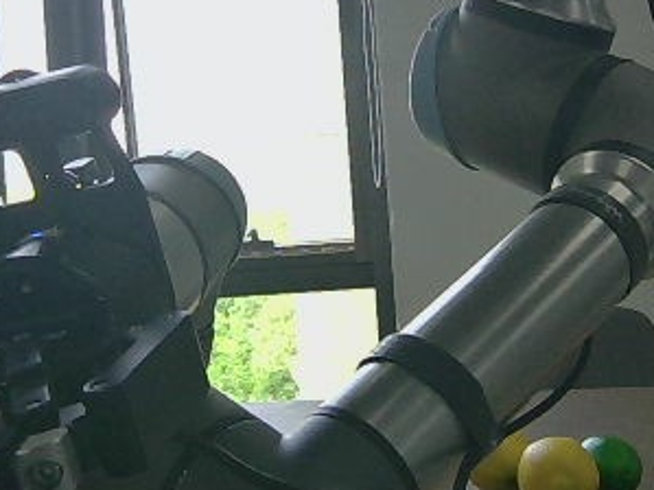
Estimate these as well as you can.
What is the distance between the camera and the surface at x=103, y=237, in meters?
0.390 meters

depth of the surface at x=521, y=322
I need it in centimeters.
48.5 centimeters

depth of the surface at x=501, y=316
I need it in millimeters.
484 millimeters

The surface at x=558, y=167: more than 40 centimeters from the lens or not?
yep

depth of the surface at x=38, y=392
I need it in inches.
13.1 inches

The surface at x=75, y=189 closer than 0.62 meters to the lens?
yep

